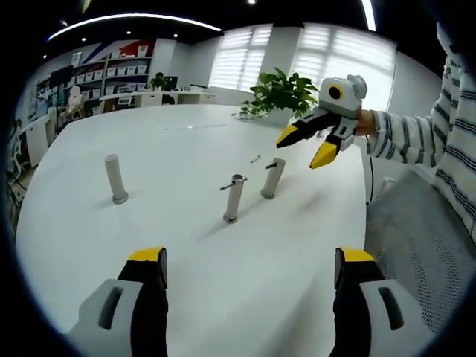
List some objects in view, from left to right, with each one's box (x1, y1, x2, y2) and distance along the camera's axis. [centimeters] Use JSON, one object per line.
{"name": "white desk", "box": [100, 91, 216, 113], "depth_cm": 198.9}
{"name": "gray metal cylinder", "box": [105, 154, 128, 204], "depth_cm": 16.2}
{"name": "white storage box", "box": [137, 65, 147, 74], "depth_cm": 296.7}
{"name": "green potted plant", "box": [150, 72, 167, 91], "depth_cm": 234.4}
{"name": "gray metal cylinder", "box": [223, 174, 247, 223], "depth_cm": 16.9}
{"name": "green potted plant", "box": [240, 68, 318, 127], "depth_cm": 77.6}
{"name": "gray metal cylinder", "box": [260, 158, 286, 199], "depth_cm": 22.9}

